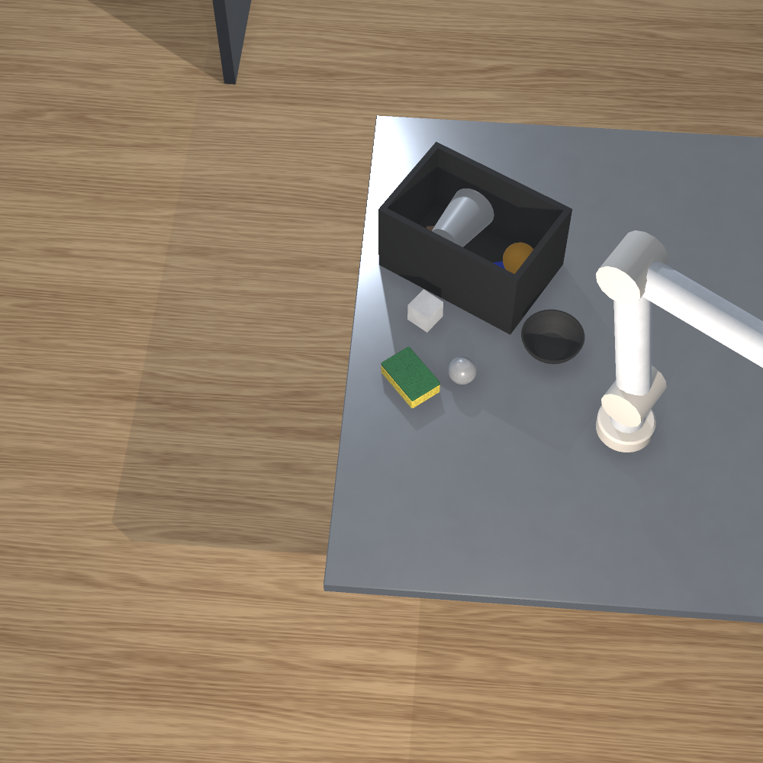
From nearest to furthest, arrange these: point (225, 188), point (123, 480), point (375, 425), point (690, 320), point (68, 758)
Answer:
point (690, 320) < point (375, 425) < point (68, 758) < point (123, 480) < point (225, 188)

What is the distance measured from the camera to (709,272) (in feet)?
9.035

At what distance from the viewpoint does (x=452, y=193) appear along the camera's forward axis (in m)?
2.787

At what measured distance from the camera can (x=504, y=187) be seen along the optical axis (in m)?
2.673

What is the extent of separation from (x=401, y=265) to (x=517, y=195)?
257mm

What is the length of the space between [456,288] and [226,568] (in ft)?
3.339

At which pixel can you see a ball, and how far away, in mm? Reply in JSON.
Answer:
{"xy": [462, 370], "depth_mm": 2579}

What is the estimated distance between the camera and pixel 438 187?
2798 mm

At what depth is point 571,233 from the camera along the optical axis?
2807mm

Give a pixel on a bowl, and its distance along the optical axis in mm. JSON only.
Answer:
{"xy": [552, 336], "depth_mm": 2670}

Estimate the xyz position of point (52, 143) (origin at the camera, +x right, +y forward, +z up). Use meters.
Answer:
(-0.934, 4.016, 0.677)

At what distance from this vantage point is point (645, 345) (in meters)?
2.323

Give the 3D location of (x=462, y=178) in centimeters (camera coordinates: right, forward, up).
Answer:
(15.7, 272.9, 39.2)

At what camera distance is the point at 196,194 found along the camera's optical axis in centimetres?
391.2

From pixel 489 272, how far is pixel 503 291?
0.049 meters

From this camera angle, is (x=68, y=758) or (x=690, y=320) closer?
(x=690, y=320)

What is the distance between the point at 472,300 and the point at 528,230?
0.620ft

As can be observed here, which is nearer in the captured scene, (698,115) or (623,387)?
(623,387)

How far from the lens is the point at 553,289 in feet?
8.970
